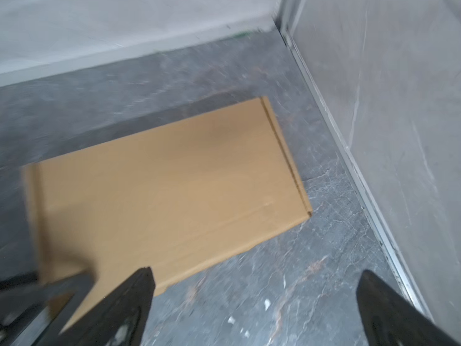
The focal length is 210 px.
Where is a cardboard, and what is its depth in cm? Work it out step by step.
Position in the image: (173, 196)
Edge pixels: (138, 133), (187, 277)
Size in the image = √((187 - 138)² + (277 - 133)²) = 152 px
True size ≈ 16.4 cm
Depth = focal length × true size / size in the image = 210 × 16.4 / 152 = 22.7 cm
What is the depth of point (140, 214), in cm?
22.9
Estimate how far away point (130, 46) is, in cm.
34.4
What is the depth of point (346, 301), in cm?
28.4
